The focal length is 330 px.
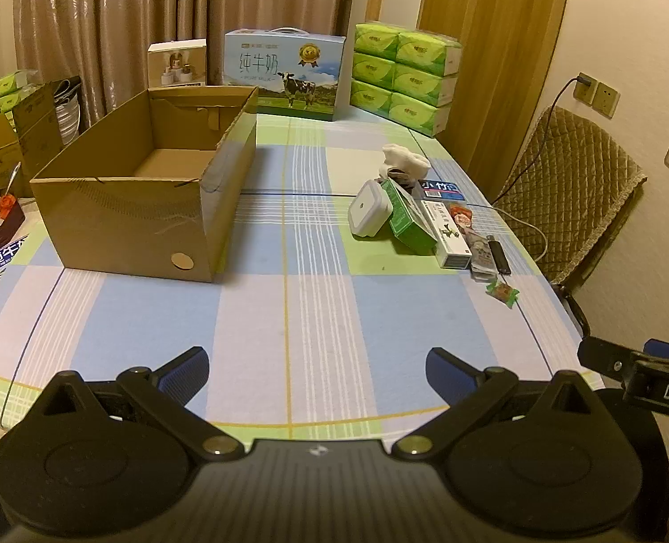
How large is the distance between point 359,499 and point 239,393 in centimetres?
24.6

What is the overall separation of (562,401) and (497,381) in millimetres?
22

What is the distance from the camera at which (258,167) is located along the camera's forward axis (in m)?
0.544

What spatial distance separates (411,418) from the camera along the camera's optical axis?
272 millimetres

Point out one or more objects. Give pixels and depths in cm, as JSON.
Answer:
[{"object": "cloth", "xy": [405, 158], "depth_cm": 49.5}, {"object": "lidded tub", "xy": [368, 214], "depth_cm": 41.6}, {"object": "carton", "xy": [150, 183], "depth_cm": 25.2}, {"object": "milk case", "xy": [285, 74], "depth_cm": 65.7}]

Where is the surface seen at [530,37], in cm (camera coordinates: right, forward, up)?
(62.7, 70.8, 72.6)

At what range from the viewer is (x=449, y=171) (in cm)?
64.7

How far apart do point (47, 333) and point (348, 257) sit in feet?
1.226

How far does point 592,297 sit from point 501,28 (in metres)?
0.834

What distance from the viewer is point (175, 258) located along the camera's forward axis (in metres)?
0.319

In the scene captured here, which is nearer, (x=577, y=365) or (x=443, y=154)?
(x=577, y=365)

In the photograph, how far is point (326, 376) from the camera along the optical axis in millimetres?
293

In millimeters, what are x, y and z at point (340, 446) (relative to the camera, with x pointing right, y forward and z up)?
(2, 61, -35)

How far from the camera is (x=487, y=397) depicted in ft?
0.253

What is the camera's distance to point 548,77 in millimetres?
804

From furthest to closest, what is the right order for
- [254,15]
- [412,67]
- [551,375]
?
[254,15] > [412,67] > [551,375]

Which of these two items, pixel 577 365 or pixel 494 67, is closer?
pixel 577 365

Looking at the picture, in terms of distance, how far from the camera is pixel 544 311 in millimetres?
394
